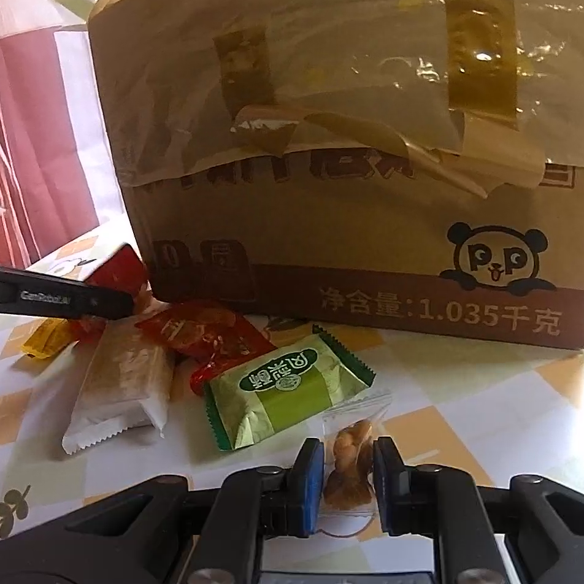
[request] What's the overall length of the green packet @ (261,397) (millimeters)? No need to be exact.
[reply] It's 73 mm long.
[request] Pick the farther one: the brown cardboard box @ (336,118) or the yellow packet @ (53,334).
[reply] I think the yellow packet.
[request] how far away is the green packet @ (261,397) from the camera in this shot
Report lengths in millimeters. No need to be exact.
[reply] I'd say 197 mm.
